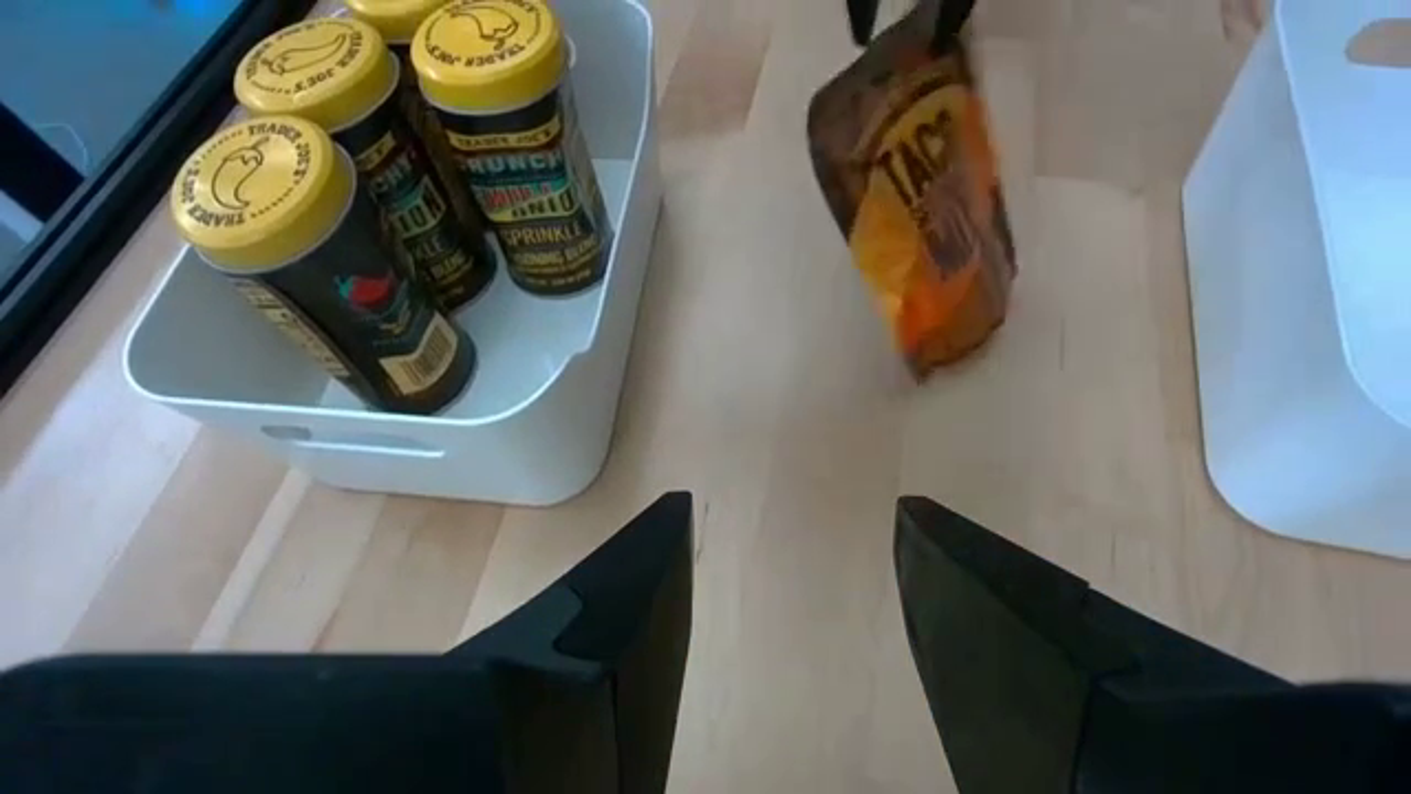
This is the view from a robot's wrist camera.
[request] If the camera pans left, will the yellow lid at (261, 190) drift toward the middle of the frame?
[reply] Yes.
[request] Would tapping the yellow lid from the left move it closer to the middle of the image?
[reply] Yes.
